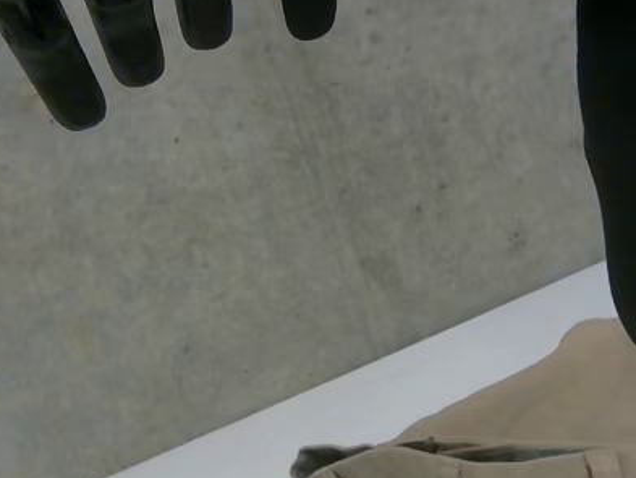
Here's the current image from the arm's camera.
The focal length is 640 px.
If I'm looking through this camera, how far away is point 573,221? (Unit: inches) 31.9 inches
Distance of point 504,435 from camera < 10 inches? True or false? false
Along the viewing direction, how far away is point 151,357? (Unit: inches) 27.4 inches
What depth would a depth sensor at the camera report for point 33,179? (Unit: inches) 25.7 inches
